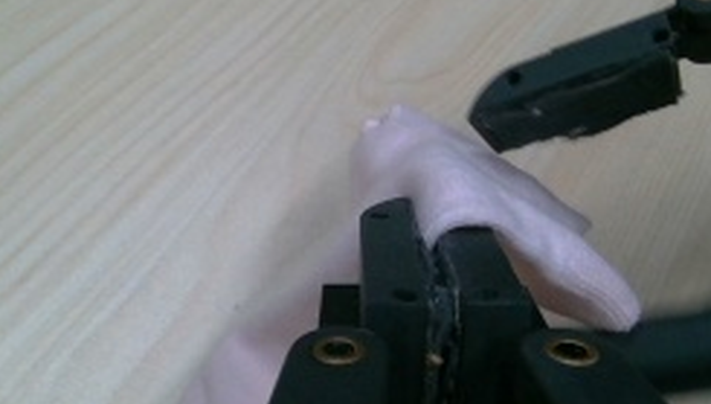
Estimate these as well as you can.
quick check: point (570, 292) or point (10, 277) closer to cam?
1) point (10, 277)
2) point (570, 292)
2
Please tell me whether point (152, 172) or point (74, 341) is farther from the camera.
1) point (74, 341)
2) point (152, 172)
2
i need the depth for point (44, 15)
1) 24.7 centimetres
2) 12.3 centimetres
1
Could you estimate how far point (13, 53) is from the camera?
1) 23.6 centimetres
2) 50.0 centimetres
1
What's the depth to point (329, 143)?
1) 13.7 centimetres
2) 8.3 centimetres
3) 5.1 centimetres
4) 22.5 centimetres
4
